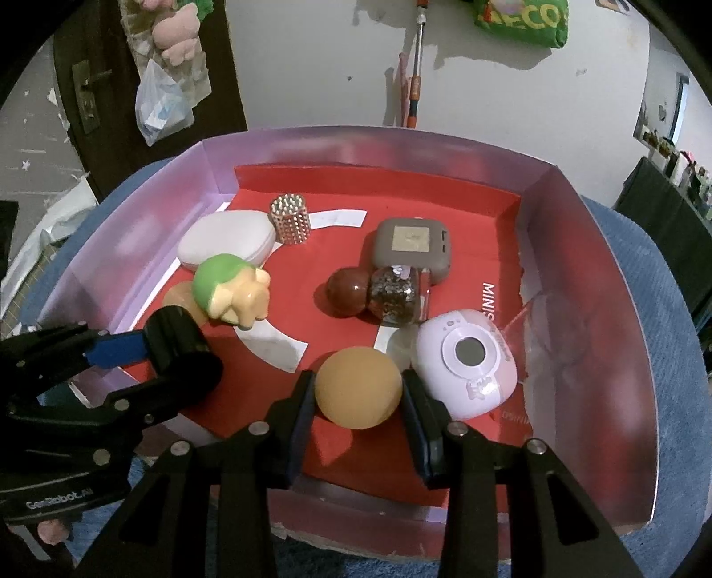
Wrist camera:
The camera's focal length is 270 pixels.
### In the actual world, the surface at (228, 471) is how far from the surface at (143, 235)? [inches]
8.4 in

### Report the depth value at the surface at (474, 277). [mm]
165 mm

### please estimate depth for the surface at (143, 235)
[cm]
17.4 cm

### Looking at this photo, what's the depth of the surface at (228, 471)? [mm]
59 mm

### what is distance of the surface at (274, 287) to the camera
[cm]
17.1 cm

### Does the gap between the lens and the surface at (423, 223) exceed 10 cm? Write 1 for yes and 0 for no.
1

